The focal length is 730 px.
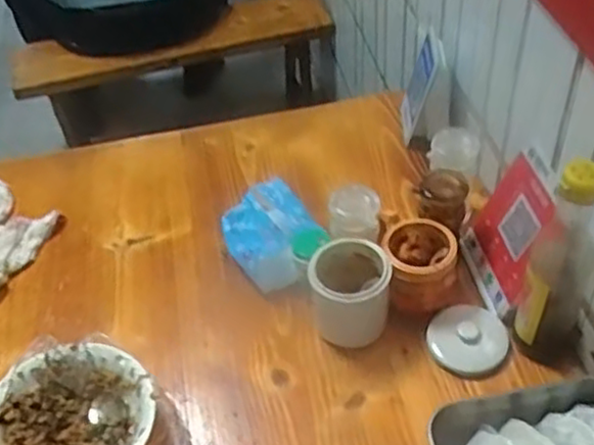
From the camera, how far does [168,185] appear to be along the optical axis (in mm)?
1014

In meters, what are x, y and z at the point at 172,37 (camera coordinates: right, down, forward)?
(-0.345, -0.513, 2.037)

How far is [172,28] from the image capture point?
2.02m

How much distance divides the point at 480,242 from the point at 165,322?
381 mm

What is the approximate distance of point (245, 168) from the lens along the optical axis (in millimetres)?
1026

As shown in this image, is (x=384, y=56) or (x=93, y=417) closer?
(x=93, y=417)

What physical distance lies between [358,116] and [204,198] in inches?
10.91

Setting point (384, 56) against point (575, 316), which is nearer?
point (575, 316)

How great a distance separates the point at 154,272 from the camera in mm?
909

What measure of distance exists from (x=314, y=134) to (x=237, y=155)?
0.12 meters

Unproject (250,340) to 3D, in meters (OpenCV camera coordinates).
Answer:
(-0.052, 0.134, 0.831)

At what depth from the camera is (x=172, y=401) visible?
0.77 m

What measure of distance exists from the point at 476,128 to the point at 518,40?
18.8 centimetres

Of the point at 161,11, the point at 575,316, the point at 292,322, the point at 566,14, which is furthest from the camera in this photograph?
the point at 161,11

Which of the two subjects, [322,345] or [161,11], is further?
[161,11]

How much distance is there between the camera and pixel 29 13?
1.87 m

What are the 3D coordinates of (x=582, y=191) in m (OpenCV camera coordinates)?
(0.244, -0.027, 0.618)

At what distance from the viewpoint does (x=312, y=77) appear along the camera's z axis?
2.00m

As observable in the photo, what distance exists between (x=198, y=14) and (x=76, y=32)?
13.30 inches

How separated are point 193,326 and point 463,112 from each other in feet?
1.52

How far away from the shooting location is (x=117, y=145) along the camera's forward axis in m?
1.10

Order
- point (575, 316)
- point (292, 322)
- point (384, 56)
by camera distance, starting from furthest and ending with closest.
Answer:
point (384, 56), point (292, 322), point (575, 316)

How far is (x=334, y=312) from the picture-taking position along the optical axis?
0.81 meters
